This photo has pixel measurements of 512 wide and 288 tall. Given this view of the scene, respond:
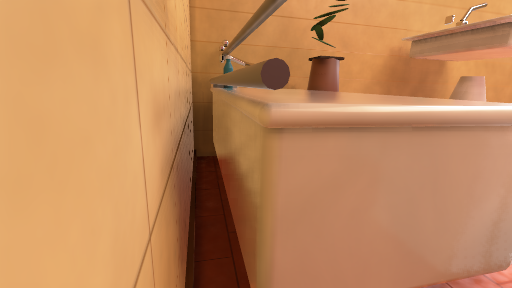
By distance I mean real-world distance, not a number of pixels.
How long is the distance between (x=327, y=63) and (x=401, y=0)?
1.142m

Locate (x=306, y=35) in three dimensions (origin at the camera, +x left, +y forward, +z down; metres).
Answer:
(-0.405, 1.884, -0.870)

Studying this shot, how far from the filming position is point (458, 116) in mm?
427

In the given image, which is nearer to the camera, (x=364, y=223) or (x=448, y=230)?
(x=364, y=223)

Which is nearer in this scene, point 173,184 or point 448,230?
point 173,184

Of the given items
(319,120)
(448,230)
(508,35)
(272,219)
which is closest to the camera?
(319,120)

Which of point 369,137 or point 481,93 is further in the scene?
point 481,93

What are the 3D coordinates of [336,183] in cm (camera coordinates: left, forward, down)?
(-14.4, 41.9, 7.0)

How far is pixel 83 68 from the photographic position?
4.05 inches

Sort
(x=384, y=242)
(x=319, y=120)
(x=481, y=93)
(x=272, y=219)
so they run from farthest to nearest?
(x=481, y=93) > (x=384, y=242) > (x=272, y=219) > (x=319, y=120)

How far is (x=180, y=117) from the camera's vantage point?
628 millimetres

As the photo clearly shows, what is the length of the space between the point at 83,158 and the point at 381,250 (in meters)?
0.554

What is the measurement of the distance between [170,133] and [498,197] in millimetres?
721

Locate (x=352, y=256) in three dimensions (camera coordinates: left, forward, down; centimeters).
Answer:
(-19.4, 47.2, 22.6)

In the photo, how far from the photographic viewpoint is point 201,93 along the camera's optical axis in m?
1.808

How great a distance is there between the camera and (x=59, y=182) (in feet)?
0.273

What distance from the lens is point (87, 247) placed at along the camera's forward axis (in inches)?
4.03

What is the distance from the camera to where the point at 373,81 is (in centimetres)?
212.5

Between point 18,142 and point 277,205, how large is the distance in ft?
1.212

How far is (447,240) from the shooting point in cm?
52.8

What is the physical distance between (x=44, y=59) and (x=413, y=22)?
2.683m

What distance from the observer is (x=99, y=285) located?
0.371ft

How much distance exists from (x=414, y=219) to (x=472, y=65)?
108.68 inches
